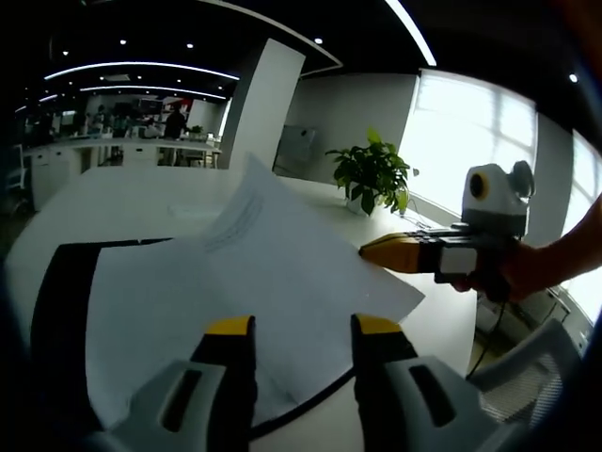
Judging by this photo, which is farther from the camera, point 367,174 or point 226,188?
point 367,174

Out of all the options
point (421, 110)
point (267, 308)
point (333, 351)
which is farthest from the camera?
point (421, 110)

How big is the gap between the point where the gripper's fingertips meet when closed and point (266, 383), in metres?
0.09

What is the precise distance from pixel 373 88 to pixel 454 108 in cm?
129.4

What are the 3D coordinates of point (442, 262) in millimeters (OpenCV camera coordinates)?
(106, 28, 123)

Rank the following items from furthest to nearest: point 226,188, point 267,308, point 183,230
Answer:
1. point 226,188
2. point 183,230
3. point 267,308

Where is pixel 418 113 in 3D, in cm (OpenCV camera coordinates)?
(150.6, -148.6, 198.8)

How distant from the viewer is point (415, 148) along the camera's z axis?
2.10 meters

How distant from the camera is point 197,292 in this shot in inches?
7.98

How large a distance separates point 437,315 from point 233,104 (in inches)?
129.34

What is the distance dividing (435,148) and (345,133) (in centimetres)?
141.6

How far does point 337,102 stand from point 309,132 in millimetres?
739

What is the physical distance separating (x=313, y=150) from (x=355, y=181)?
2717 mm

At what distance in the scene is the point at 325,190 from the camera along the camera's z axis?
3.880ft

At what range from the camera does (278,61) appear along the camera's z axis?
2.16m

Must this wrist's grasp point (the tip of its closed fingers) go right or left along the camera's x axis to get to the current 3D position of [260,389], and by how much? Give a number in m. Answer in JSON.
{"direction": "left", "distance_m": 0.041}

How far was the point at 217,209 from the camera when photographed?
0.47 m

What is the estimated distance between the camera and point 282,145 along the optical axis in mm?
3502

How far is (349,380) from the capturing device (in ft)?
0.51

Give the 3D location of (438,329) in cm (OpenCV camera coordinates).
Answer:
(23.3, 17.8, 25.0)

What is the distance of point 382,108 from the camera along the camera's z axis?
2.33 m

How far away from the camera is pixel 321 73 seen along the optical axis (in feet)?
10.22

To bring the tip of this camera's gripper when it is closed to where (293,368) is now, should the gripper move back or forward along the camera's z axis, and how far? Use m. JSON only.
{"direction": "forward", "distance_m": 0.034}

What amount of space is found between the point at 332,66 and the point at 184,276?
3968 millimetres

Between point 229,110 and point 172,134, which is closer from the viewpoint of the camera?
point 229,110

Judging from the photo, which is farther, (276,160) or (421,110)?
(276,160)

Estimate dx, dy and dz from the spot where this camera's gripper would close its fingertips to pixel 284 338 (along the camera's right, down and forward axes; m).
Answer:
(-0.023, 0.056, 0.063)
